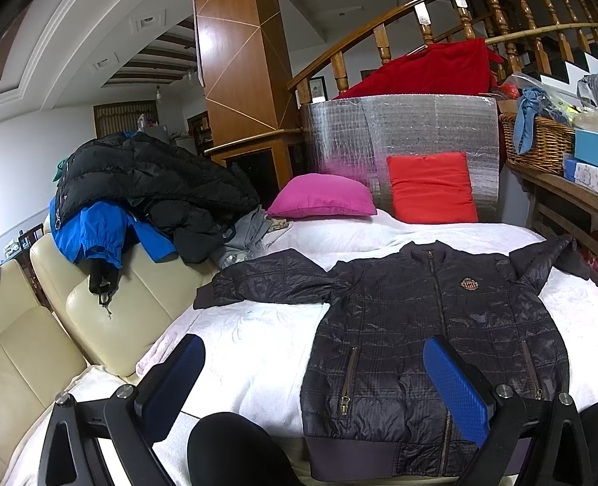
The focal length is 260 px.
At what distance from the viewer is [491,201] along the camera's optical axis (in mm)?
1058

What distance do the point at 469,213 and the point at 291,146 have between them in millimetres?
893

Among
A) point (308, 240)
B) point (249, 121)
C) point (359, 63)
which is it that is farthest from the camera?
point (359, 63)

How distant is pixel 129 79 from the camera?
114.49 inches

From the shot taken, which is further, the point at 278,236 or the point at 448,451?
the point at 278,236

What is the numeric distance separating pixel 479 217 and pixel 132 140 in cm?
157.3

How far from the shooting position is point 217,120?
46.38 inches

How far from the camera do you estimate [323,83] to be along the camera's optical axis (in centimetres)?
417.0

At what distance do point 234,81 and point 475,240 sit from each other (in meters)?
1.258

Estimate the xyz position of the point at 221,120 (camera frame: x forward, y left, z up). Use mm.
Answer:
(1170, 399, 629)

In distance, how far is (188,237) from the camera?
0.728m

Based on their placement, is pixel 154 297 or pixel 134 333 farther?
pixel 154 297

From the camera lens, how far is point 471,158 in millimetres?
1036

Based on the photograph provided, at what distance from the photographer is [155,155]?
2.264 feet

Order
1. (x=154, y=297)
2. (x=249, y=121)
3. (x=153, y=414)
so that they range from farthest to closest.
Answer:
(x=249, y=121) > (x=154, y=297) > (x=153, y=414)

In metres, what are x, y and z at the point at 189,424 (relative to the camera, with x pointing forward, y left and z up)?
(0.350, 0.205, -0.321)

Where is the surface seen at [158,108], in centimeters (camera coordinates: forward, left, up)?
(397.8, 274.4, 265.1)

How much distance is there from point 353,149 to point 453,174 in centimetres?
51.3

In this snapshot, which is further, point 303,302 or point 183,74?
point 183,74

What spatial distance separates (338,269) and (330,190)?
0.369m

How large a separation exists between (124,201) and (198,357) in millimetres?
713

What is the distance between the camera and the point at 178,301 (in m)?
0.691

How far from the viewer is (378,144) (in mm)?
1193
